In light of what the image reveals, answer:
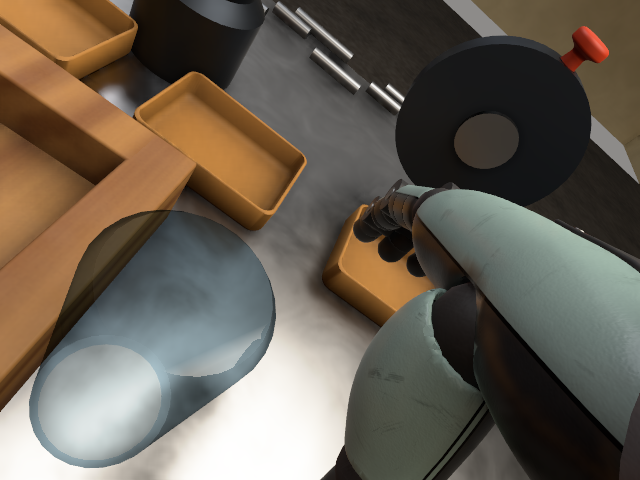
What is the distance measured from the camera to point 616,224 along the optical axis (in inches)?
156.81

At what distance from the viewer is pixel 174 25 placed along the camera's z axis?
34.4 cm

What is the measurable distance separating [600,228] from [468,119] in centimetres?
393.4

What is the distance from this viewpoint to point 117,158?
0.243 meters

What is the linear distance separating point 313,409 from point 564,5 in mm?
6505

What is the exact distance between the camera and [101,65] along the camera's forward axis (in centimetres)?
33.9

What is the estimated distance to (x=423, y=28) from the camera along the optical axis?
387.3 centimetres

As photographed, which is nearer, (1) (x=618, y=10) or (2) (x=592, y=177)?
(2) (x=592, y=177)

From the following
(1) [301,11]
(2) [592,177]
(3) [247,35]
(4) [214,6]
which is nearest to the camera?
(4) [214,6]

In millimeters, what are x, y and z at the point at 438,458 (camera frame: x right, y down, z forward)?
(24, 44, 90)

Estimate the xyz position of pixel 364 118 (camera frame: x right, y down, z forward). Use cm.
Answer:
(5.4, -14.8, 54.0)

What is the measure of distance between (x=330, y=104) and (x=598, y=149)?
570.4 cm

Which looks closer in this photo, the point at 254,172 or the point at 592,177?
the point at 254,172

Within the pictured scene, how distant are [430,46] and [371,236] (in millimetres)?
3960

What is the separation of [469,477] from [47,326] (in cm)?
30.8

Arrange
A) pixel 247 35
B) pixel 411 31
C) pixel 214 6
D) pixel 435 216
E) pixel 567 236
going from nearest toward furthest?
pixel 567 236, pixel 435 216, pixel 214 6, pixel 247 35, pixel 411 31

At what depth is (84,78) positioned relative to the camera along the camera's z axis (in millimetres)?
333

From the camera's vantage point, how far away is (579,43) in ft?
1.135

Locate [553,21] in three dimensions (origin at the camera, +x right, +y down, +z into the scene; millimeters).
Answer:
(2862, -2679, 5450)

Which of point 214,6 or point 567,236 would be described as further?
point 214,6

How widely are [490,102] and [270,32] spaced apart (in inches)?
10.83

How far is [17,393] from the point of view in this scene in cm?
21.0

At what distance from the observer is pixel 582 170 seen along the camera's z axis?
4298 millimetres
